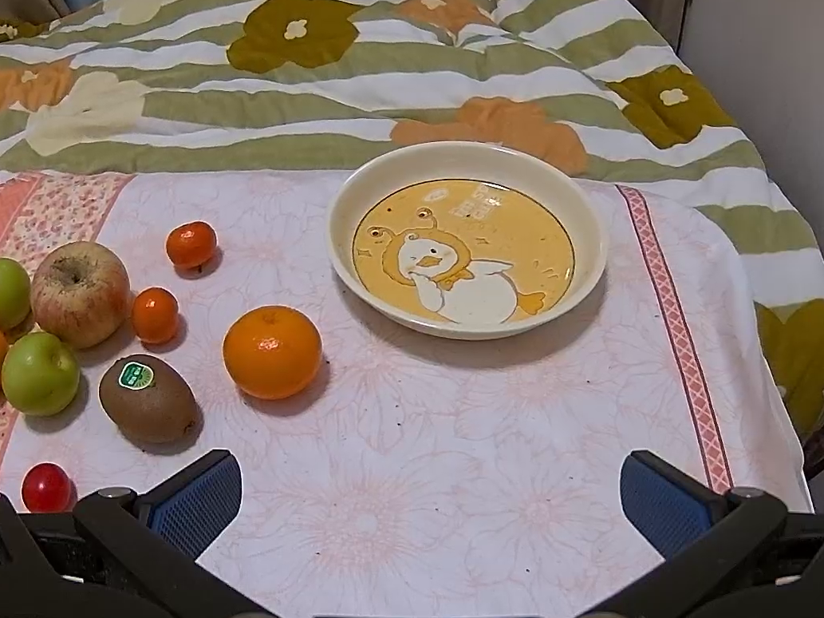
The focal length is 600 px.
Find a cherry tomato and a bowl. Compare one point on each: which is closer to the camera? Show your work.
Cherry tomato: pixel (47, 488), depth ≈ 28.2 cm
Bowl: pixel (463, 239), depth ≈ 44.1 cm
Compare the depths: 28.2 < 44.1
Closer to the camera: cherry tomato
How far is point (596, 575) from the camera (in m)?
0.287
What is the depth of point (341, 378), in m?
0.366
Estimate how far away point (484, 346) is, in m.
0.384
